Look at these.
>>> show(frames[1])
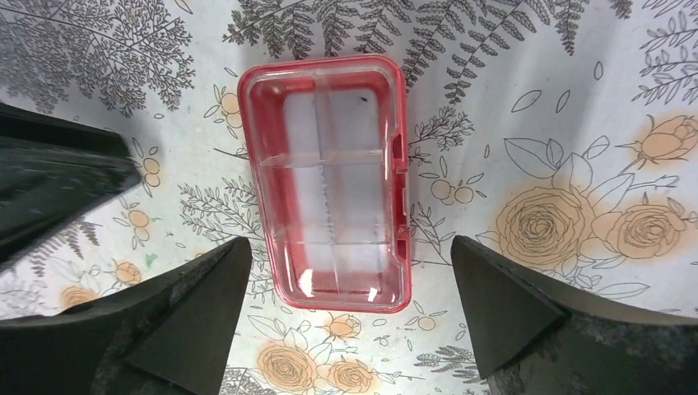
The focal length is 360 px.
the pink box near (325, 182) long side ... 12 cm.
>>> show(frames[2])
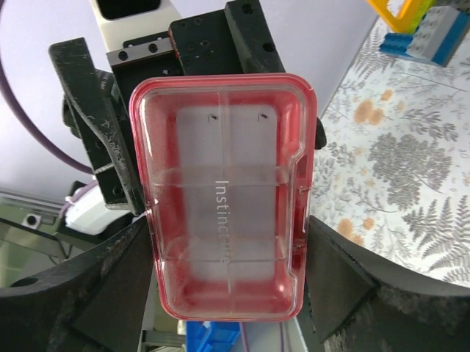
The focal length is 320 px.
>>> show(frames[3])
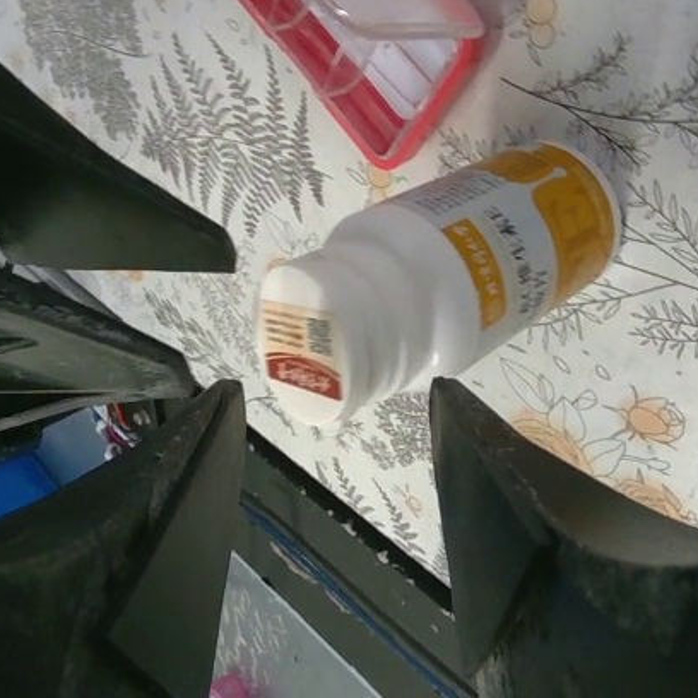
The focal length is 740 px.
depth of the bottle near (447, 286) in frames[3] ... 17 cm.
